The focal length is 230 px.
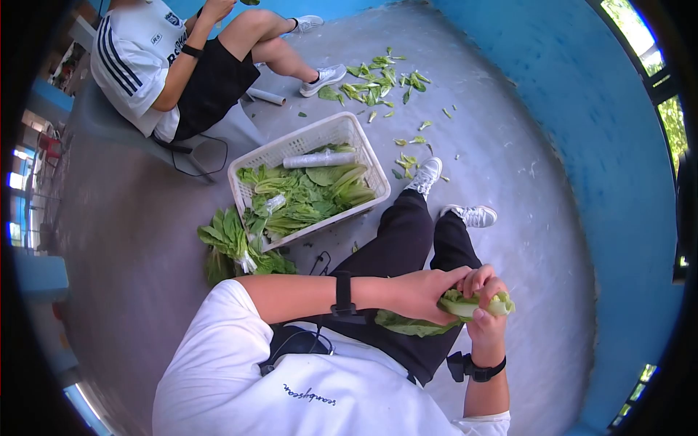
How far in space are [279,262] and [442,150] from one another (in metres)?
0.94

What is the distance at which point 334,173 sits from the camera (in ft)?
2.99

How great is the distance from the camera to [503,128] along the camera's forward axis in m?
1.16

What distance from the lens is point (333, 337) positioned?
0.40 metres

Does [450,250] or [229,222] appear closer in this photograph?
[450,250]

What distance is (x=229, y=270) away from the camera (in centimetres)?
92.9

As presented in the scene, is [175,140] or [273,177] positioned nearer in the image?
[175,140]

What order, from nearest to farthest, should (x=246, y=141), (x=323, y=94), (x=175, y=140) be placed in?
(x=175, y=140)
(x=246, y=141)
(x=323, y=94)

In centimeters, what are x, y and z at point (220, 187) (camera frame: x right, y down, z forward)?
(-70.2, -10.6, 105.0)

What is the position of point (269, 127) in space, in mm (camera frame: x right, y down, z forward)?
(-435, -419, 1071)

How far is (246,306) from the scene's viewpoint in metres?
0.27

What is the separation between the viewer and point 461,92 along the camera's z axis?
1.14 meters

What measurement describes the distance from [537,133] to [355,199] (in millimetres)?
1492

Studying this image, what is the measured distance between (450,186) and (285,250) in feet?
2.86

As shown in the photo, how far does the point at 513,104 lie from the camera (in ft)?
3.94

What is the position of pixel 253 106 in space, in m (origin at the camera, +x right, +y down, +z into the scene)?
(-0.552, -0.561, 1.080)

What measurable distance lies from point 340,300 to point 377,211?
76.3 centimetres

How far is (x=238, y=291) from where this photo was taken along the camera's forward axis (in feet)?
0.90

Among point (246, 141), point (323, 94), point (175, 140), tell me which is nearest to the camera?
point (175, 140)

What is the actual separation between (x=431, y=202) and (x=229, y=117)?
99.3cm

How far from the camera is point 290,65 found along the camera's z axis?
74.6 centimetres

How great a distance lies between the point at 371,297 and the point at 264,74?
1333mm
